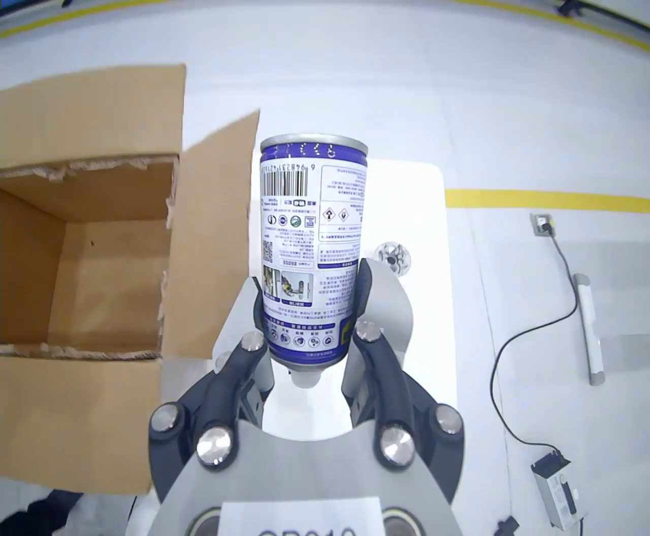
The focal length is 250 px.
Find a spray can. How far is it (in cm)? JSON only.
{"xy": [312, 177], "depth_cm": 8.9}
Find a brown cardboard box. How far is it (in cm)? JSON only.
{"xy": [93, 166], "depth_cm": 28.8}
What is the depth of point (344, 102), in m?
1.256
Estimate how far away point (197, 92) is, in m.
1.259
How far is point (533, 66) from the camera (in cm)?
137.5
